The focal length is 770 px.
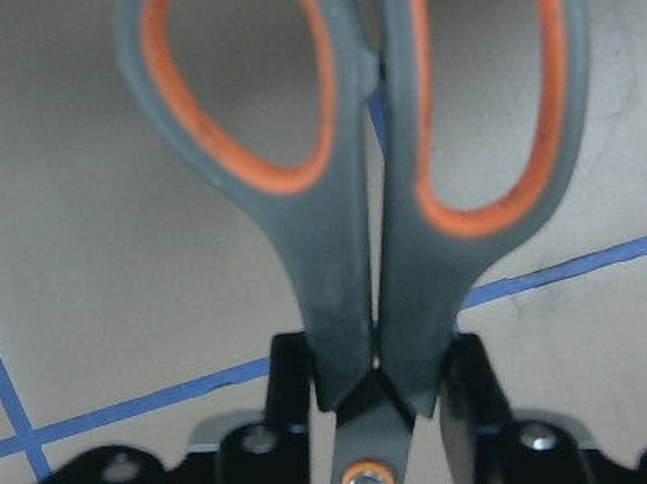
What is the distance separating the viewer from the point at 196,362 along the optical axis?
0.41 m

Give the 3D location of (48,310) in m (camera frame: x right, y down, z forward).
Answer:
(-0.143, 0.036, 0.403)

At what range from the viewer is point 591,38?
386mm

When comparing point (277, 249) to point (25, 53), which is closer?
point (277, 249)

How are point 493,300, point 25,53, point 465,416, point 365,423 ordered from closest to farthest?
point 465,416, point 365,423, point 25,53, point 493,300

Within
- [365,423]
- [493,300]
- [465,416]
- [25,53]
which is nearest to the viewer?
[465,416]

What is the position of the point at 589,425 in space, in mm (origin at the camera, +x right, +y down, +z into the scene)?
(145, 99, 426)

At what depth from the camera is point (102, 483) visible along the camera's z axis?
0.10m

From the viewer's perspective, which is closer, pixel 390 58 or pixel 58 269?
pixel 390 58

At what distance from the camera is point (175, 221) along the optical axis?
0.40m

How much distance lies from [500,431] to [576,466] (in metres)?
0.01

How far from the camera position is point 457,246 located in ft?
0.45

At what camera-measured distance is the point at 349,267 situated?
13.7cm

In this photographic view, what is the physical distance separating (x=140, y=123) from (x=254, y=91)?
0.06m

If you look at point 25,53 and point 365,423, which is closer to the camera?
point 365,423

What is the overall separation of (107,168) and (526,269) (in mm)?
225

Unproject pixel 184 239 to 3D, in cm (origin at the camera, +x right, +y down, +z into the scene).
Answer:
(-7.2, -0.1, 39.7)

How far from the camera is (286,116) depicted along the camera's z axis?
1.273ft

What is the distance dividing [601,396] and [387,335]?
31.7 centimetres

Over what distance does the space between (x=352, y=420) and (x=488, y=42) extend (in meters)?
0.28

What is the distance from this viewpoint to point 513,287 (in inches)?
16.17

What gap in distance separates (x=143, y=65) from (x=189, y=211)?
257mm

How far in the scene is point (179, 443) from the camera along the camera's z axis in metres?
0.42
